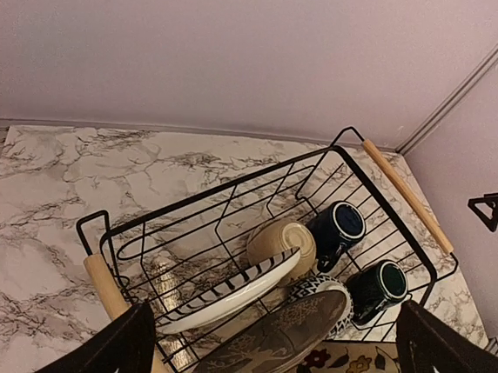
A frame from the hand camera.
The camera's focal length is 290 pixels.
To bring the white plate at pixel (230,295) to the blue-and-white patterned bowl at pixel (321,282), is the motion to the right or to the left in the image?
right
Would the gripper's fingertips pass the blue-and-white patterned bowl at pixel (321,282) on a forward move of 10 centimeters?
no
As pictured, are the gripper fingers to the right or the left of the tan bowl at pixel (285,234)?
left
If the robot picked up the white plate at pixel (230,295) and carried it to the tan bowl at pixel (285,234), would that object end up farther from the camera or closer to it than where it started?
farther
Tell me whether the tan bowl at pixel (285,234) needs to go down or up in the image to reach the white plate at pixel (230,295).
down
